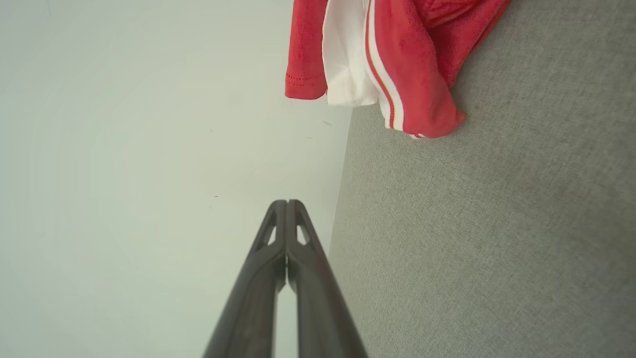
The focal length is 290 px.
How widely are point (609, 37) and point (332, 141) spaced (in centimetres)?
49.5

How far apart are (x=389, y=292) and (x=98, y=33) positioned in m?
0.596

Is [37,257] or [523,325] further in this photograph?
[37,257]

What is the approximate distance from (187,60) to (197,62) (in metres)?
0.017

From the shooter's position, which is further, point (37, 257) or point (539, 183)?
point (37, 257)

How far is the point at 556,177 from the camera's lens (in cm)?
13.0

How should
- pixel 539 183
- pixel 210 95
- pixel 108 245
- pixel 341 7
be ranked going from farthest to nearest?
1. pixel 108 245
2. pixel 210 95
3. pixel 341 7
4. pixel 539 183

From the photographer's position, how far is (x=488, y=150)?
0.536 feet

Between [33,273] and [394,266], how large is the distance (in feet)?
2.793

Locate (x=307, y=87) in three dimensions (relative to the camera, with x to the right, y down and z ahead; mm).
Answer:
(-8, -70, 217)

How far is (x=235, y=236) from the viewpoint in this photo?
0.660 meters

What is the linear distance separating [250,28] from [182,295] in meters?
0.652

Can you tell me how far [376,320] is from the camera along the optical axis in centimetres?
31.3

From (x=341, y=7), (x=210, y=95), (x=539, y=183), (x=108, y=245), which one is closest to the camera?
(x=539, y=183)

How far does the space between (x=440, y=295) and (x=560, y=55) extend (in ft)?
0.515

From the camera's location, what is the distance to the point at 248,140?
1.864 feet

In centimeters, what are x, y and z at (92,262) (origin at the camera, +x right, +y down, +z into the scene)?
(-53.7, 20.0, 63.1)

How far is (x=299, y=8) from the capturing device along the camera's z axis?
185mm

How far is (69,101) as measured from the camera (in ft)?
1.594

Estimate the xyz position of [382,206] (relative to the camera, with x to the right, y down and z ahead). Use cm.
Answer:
(6.6, 2.9, 30.1)

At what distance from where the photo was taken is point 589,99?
0.381 ft

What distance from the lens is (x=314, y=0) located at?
0.181m

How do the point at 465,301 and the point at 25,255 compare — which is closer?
the point at 465,301
